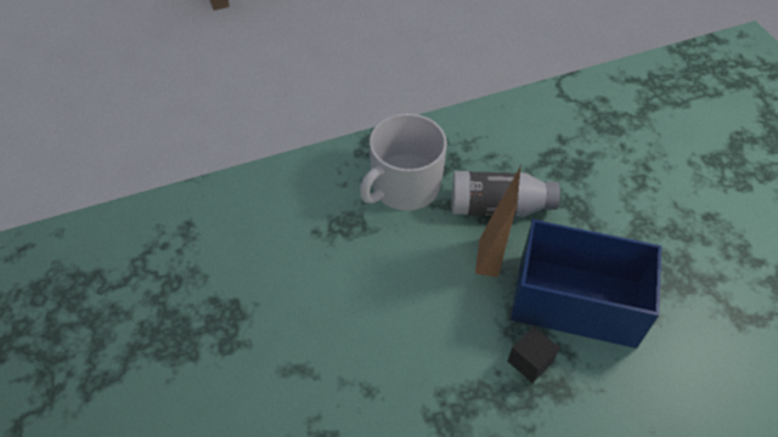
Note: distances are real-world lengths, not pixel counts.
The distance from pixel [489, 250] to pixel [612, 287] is 5 in.
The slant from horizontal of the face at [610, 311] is 89 degrees.
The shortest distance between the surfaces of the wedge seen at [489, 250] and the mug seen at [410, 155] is 3 in.
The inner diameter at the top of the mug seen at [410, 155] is 3 in.
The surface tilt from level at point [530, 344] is 0 degrees.
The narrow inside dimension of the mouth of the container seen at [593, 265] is 3 in.
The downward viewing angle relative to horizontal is 54 degrees.
